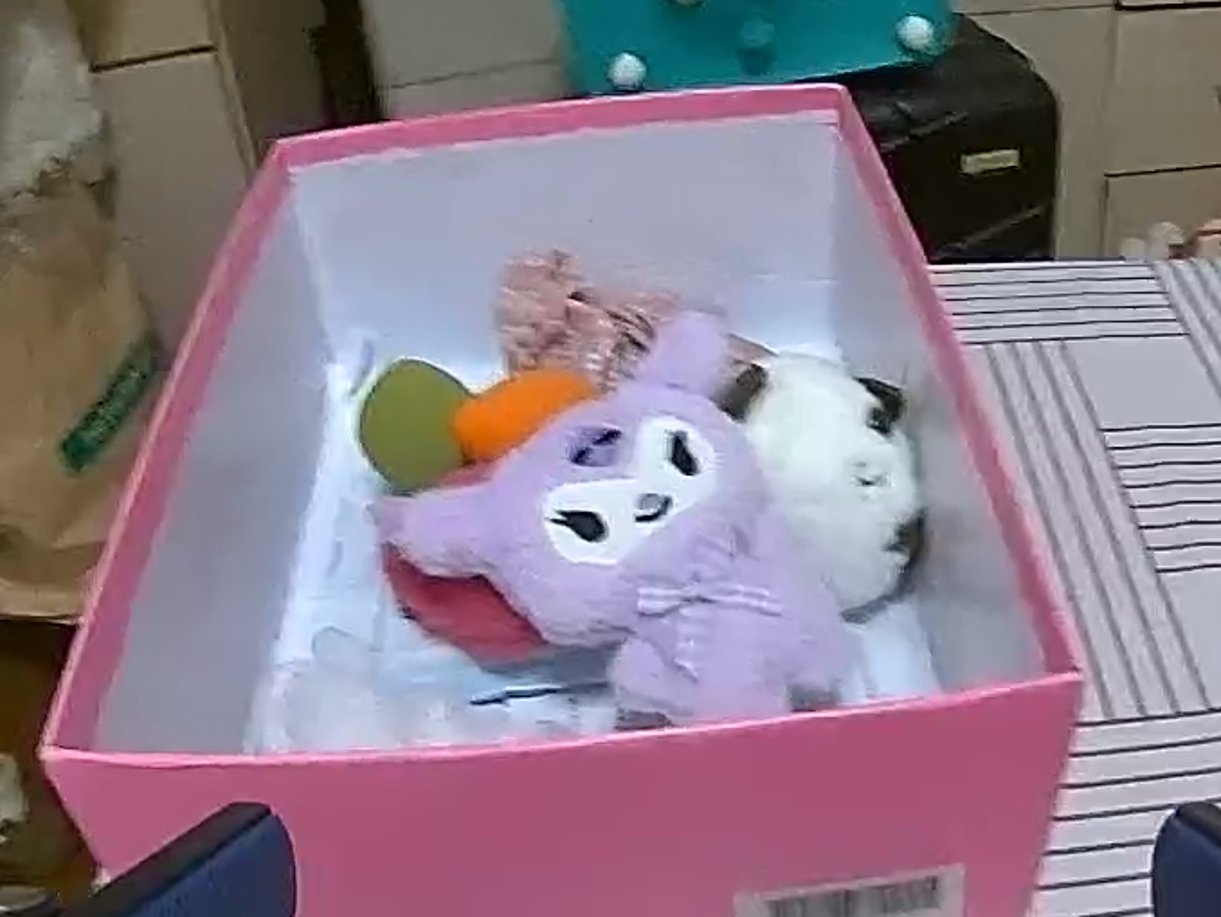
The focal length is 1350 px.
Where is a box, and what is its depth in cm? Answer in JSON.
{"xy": [546, 856], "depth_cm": 24.9}
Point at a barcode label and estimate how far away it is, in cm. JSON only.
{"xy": [849, 916], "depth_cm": 27.2}
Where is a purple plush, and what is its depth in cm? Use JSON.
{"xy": [647, 546], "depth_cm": 32.5}
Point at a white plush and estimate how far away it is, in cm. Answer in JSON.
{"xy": [849, 472], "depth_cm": 35.9}
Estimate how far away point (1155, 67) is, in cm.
121.6
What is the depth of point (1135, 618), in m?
0.390
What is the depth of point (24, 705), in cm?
125.9
